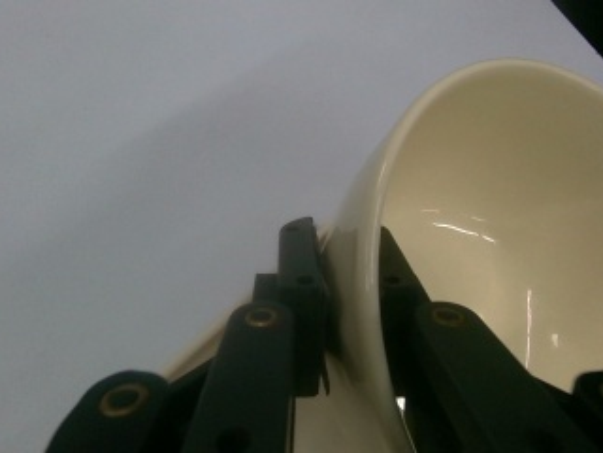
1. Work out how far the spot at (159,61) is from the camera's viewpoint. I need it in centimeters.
15.1
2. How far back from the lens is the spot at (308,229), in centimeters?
10.2
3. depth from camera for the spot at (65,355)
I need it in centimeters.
11.3
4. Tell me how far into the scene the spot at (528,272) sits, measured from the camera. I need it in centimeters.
13.2
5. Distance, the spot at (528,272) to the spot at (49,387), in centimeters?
14.6
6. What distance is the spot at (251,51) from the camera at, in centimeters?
16.9
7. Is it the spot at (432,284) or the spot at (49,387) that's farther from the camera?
spot at (432,284)
